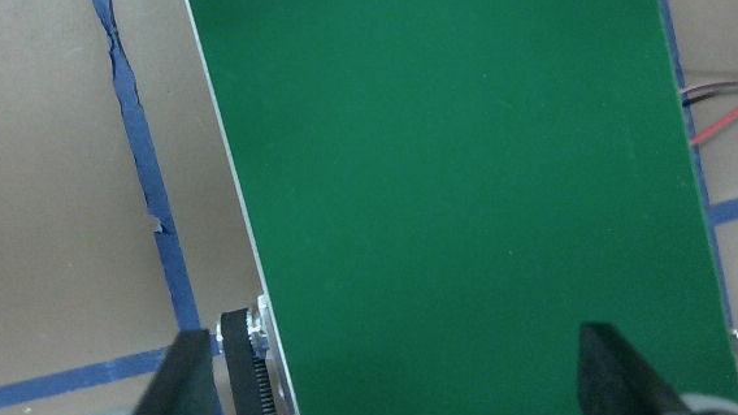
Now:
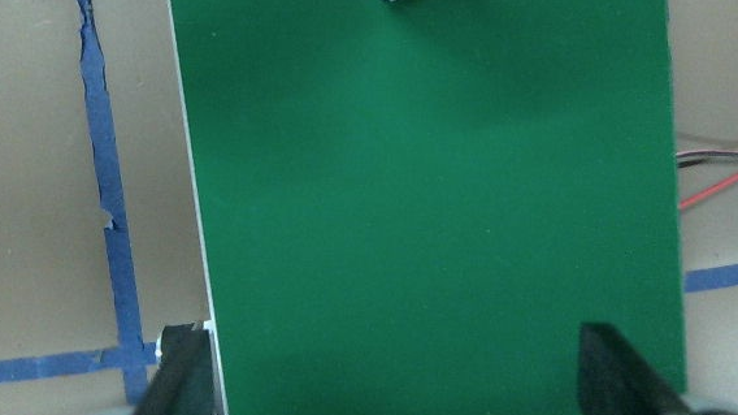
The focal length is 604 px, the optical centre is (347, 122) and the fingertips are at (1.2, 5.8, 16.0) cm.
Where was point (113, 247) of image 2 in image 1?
[165, 250]
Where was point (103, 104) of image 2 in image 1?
[138, 117]
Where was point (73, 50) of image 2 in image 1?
[105, 71]
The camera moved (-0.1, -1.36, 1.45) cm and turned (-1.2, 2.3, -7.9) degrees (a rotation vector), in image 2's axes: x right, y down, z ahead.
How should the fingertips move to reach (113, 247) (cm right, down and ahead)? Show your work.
Match in image 1: (165, 250)
Lens distortion: small
Without the rotation = (165, 250) rotated by (1.2, -2.3, 7.9) degrees = (124, 210)
Parallax in y = 210 - 247 = -37 px
Pixels from centre = 210 - 122 = 88 px
Depth = (focal length * move down - pixels from centre * move ahead) / parallax = (604 * (-1.36) - 88 * 1.45) / (-37) = (-821.44 - 127.6) / (-37) = -949.04 / (-37) = 25.6 cm
Right of the camera = (x - centre x) * depth / focal length = (113 - 347) * 25.6 / 604 = -9.9 cm
Down from the camera = (y - centre y) * depth / focal length = (247 - 122) * 25.6 / 604 = 5.3 cm
From the fingertips = (right, down, depth) - fingertips = (-9.9, 5.3, 25.6) - (1.2, 5.8, 16.0) = (-11.1, -0.5, 9.6) cm
Between the fingers? no
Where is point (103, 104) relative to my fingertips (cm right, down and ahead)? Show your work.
Match in image 1: (138, 117)
Lens distortion: small
Without the rotation = (138, 117) rotated by (1.2, -2.3, 7.9) degrees = (114, 73)
Parallax in y = 73 - 104 = -31 px
Pixels from centre = 73 - 122 = -49 px
Depth = (focal length * move down - pixels from centre * move ahead) / parallax = (604 * (-1.36) - (-49) * 1.45) / (-31) = (-821.44 - (-71.05)) / (-31) = -750.39 / (-31) = 24.2 cm
Right of the camera = (x - centre x) * depth / focal length = (103 - 347) * 24.2 / 604 = -9.8 cm
Down from the camera = (y - centre y) * depth / focal length = (104 - 122) * 24.2 / 604 = -0.7 cm
From the fingertips = (right, down, depth) - fingertips = (-9.8, -0.7, 24.2) - (1.2, 5.8, 16.0) = (-11.0, -6.5, 8.2) cm
Between the fingers? no
